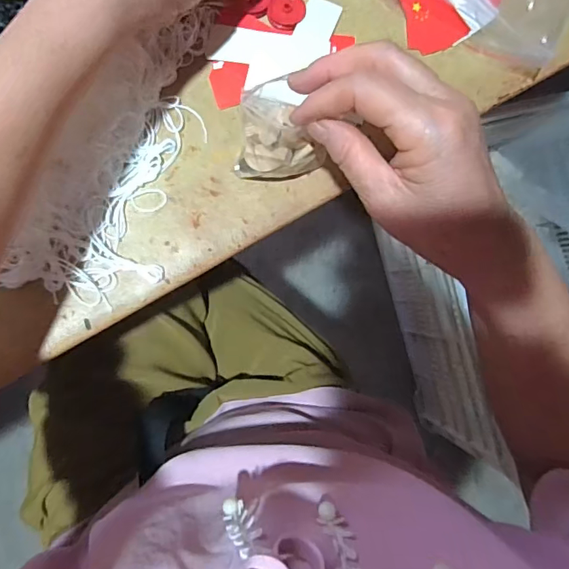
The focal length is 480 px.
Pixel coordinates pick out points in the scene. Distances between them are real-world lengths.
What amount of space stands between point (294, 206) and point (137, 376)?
22.6 cm

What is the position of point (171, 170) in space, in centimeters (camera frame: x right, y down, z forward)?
(-8.2, -8.3, 33.3)

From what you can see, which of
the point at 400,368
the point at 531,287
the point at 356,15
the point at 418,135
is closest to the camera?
the point at 418,135

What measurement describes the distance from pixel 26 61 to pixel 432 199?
203mm

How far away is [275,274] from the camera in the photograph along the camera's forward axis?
44.67 inches

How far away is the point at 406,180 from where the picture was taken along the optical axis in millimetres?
235

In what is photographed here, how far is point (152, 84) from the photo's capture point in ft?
1.026

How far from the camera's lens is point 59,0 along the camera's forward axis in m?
0.208

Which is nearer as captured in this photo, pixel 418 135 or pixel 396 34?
pixel 418 135

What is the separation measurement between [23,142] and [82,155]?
3.67 inches

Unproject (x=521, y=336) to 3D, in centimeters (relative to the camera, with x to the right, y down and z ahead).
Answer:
(12.9, 2.6, 28.6)

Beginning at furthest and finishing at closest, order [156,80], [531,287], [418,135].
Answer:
[156,80], [531,287], [418,135]

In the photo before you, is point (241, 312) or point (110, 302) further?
point (241, 312)

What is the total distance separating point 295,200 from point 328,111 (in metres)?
0.109

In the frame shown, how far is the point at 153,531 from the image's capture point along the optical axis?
0.298 m

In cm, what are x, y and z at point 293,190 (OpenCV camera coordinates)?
(0.6, -6.9, 34.4)

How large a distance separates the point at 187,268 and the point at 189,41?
0.167 meters

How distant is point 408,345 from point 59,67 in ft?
3.432

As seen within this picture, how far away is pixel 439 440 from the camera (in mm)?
1147

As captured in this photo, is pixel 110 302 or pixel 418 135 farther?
pixel 110 302

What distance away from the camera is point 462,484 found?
1114 mm

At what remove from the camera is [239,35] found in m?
0.335

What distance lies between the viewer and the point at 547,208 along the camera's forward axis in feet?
3.501
